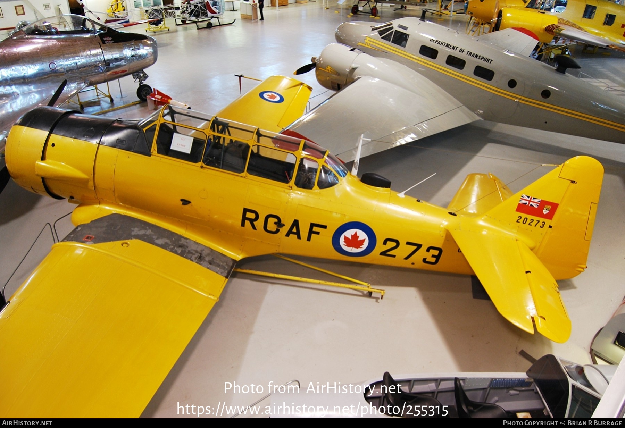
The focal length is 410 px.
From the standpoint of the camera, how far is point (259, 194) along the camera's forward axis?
4488 millimetres

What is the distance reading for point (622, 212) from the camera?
649 centimetres

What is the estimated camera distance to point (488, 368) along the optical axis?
4172mm

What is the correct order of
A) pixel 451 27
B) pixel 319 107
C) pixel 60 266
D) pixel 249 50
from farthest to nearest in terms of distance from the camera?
1. pixel 451 27
2. pixel 249 50
3. pixel 319 107
4. pixel 60 266

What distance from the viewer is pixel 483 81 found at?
827 centimetres

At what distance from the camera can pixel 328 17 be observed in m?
20.2

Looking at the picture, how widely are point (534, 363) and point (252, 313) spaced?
2.82 meters

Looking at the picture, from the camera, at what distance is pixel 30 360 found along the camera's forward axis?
3.16 meters

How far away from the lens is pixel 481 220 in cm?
447

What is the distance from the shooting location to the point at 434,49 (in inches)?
335

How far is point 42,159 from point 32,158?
116 mm

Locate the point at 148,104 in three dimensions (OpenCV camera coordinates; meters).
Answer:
(-3.73, -2.49, 9.23)

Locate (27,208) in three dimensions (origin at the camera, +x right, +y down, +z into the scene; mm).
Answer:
(-4132, -86, 5895)

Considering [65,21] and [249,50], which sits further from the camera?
[249,50]

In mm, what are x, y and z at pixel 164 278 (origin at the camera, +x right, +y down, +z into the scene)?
(-1477, 646, 4059)

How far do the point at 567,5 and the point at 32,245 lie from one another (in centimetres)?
1822

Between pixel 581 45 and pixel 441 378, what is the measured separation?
18043mm

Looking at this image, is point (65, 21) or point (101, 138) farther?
point (65, 21)

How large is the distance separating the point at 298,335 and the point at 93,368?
1.97 metres

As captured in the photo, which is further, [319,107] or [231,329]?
[319,107]

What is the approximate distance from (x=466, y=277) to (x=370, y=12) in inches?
761

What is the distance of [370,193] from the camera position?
184 inches

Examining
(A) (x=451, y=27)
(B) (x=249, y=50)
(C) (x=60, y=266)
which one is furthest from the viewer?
(A) (x=451, y=27)
